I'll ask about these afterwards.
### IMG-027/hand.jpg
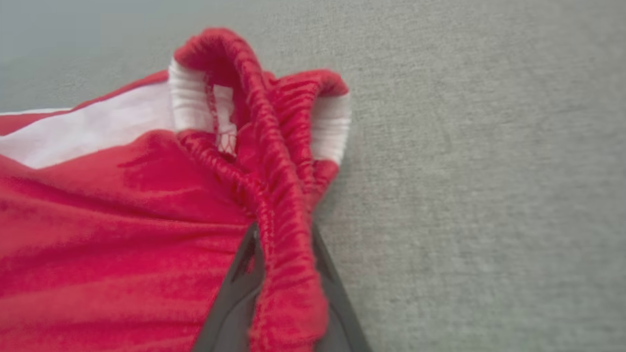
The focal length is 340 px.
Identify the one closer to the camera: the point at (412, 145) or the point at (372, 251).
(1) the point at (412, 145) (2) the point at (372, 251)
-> (2) the point at (372, 251)
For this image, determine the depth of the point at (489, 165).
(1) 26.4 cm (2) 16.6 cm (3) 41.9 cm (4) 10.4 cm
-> (4) 10.4 cm
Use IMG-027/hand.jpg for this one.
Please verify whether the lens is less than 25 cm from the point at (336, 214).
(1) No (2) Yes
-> (2) Yes
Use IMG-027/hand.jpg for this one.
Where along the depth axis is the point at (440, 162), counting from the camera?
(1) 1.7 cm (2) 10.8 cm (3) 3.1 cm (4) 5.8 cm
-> (2) 10.8 cm
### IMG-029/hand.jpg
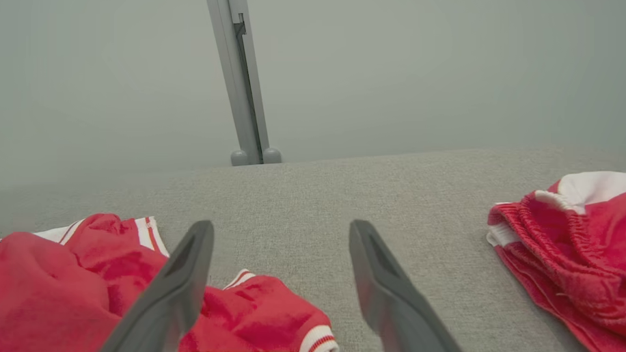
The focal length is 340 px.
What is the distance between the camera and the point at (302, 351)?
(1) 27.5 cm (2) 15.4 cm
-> (2) 15.4 cm
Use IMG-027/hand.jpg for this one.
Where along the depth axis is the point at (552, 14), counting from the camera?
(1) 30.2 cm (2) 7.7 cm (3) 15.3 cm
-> (3) 15.3 cm
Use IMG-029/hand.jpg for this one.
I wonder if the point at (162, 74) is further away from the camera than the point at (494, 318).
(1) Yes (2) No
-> (1) Yes
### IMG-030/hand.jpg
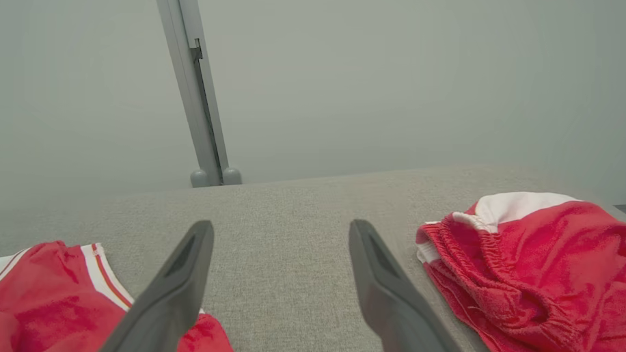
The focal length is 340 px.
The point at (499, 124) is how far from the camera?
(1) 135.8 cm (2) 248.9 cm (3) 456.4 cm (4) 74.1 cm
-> (4) 74.1 cm
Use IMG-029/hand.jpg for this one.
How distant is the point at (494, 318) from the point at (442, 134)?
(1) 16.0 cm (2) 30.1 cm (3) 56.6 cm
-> (3) 56.6 cm
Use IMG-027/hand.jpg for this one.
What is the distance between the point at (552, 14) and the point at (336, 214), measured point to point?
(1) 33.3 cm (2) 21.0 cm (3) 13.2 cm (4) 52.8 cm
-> (3) 13.2 cm
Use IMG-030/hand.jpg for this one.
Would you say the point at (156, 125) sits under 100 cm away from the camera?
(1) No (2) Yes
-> (2) Yes
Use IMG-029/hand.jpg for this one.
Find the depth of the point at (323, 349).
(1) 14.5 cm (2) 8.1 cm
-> (1) 14.5 cm
